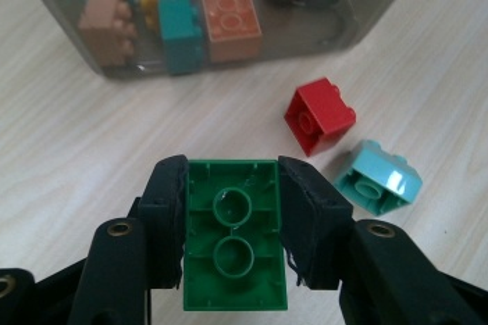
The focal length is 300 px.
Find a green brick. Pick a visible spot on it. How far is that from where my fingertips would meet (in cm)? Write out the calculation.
Where the fingertips would meet: at (231, 186), depth ≈ 11.4 cm
Green brick: at (232, 260), depth ≈ 9.2 cm
Forward = object depth - fingertip depth = 9.2 - 11.4 = -2.2 cm
Right of the fingertips ≈ -0.1 cm
Down from the fingertips ≈ 2.1 cm
Total distance = sqrt(forward^2 + right^2 + down^2) = sqrt((-2.2)^2 + (-0.1)^2 + 2.1^2) = 3.0 cm
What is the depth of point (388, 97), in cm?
19.8
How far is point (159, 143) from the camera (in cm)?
19.0
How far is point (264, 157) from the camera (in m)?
0.185
